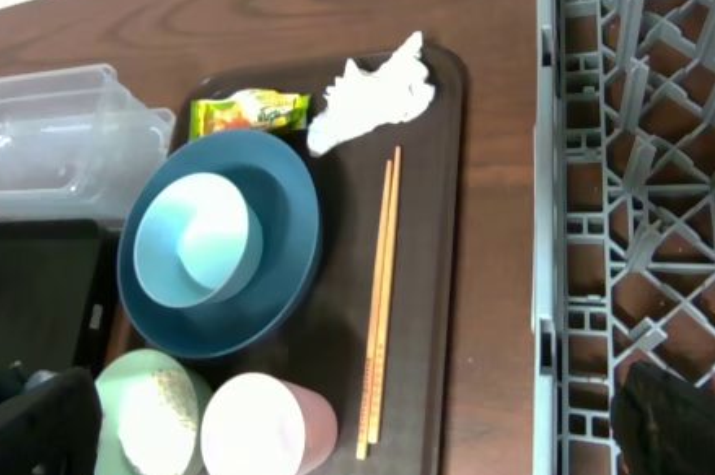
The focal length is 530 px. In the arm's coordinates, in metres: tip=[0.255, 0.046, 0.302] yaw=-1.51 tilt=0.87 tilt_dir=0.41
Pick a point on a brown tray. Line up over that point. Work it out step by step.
Brown tray: pixel (311, 352)
Going straight down, the gripper lands at: (518, 419)
Gap right in the picture ≈ -0.158 m
Gap up in the picture ≈ 0.052 m
Picture right, in the arm's axes = (cos(yaw), sin(yaw)) = (cos(-1.51), sin(-1.51)) = (0.061, -0.998)
Picture up, in the arm's axes = (-sin(yaw), cos(yaw)) = (0.998, 0.061)
Move = gap right × picture right + gap up × picture up = -0.158 × (0.061, -0.998) + 0.052 × (0.998, 0.061) = (0.042, 0.161) m
Goal = tip + move = (0.255, 0.046) + (0.042, 0.161) = (0.297, 0.207) m
Distance to move = √(0.042² + 0.161²) = 0.166 m
Lined up before moving (within 0.02 m)? 0.166 ≥ 0.02, so no
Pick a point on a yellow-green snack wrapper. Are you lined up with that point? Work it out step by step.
Yellow-green snack wrapper: pixel (267, 111)
Going straight down, the gripper lands at: (518, 419)
Gap right in the picture ≈ -0.202 m
Gap up in the picture ≈ 0.281 m
Picture right, in the arm's axes = (cos(yaw), sin(yaw)) = (cos(-1.51), sin(-1.51)) = (0.061, -0.998)
Picture up, in the arm's axes = (-sin(yaw), cos(yaw)) = (0.998, 0.061)
Move = gap right × picture right + gap up × picture up = -0.202 × (0.061, -0.998) + 0.281 × (0.998, 0.061) = (0.268, 0.219) m
Goal = tip + move = (0.255, 0.046) + (0.268, 0.219) = (0.523, 0.265) m
Distance to move = √(0.268² + 0.219²) = 0.346 m
Lined up (within 0.02 m)? 0.346 ≥ 0.02, so no
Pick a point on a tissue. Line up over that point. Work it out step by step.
Tissue: pixel (383, 96)
Going straight down, the gripper lands at: (518, 419)
Gap right in the picture ≈ -0.082 m
Gap up in the picture ≈ 0.262 m
Picture right, in the arm's axes = (cos(yaw), sin(yaw)) = (cos(-1.51), sin(-1.51)) = (0.061, -0.998)
Picture up, in the arm's axes = (-sin(yaw), cos(yaw)) = (0.998, 0.061)
Move = gap right × picture right + gap up × picture up = -0.082 × (0.061, -0.998) + 0.262 × (0.998, 0.061) = (0.256, 0.098) m
Goal = tip + move = (0.255, 0.046) + (0.256, 0.098) = (0.511, 0.144) m
Distance to move = √(0.256² + 0.098²) = 0.274 m
Lined up before moving (within 0.02 m)? 0.274 ≥ 0.02, so no
